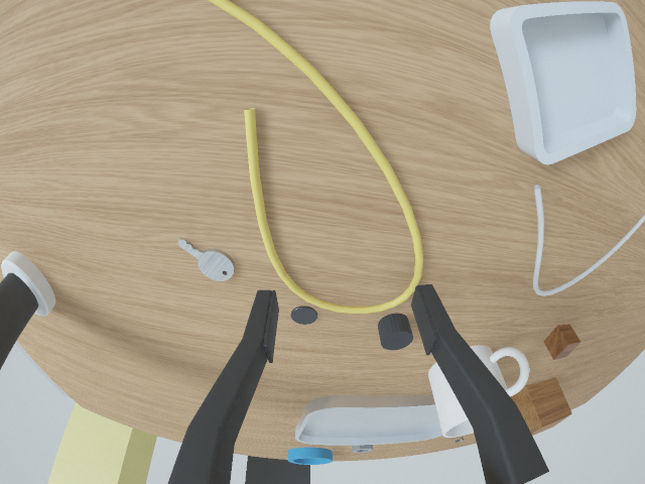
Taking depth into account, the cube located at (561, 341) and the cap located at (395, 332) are 254 millimeters apart.
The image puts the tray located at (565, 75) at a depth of 108 millimeters.
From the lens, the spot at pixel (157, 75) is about 118 millimeters away.
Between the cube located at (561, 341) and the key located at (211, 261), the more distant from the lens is the cube.
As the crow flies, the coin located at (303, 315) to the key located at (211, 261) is 85 millimeters.
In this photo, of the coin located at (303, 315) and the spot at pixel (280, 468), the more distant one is the spot at pixel (280, 468).
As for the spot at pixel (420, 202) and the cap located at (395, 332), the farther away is the cap located at (395, 332).
